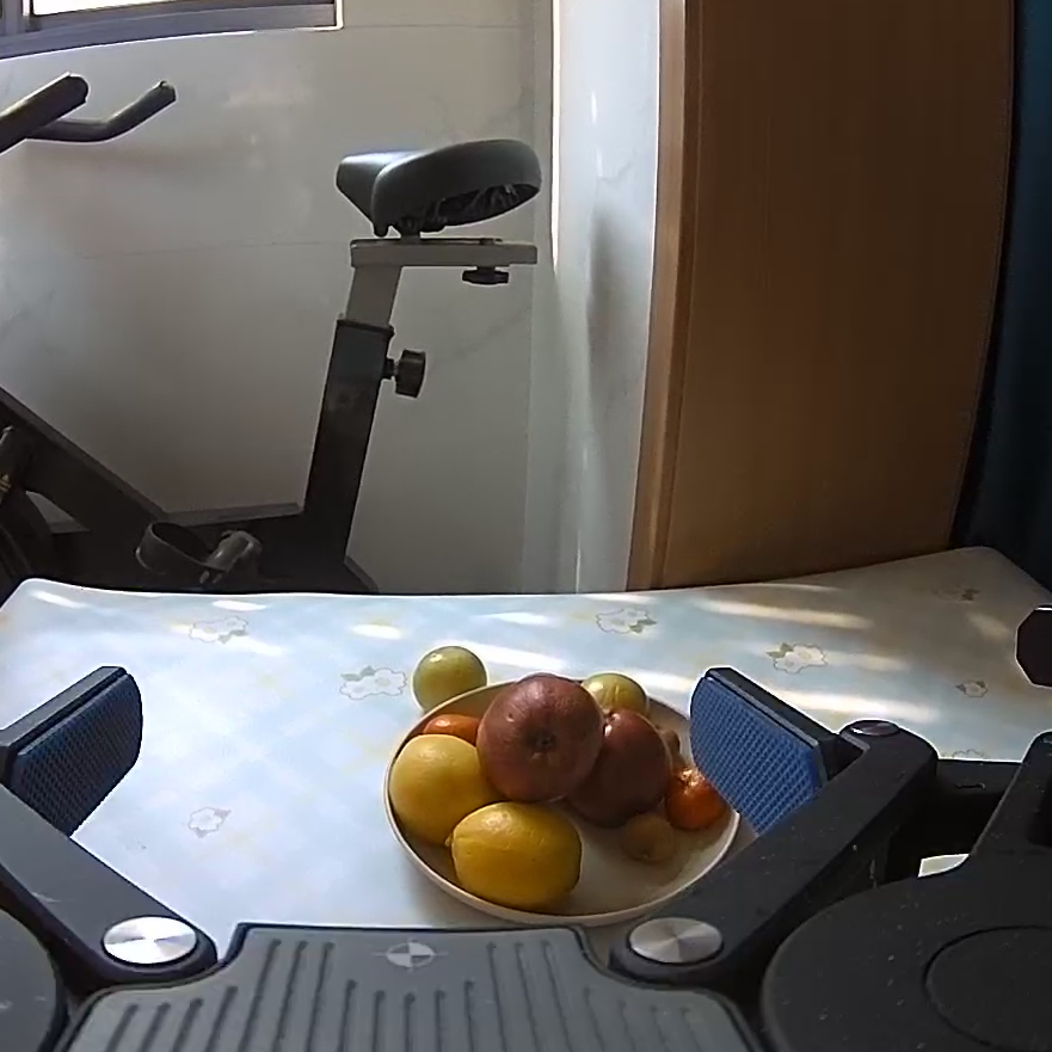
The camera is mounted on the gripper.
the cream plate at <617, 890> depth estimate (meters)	0.412
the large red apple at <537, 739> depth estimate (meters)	0.399
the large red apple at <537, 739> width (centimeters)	6.0
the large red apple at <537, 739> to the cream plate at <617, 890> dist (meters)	0.102
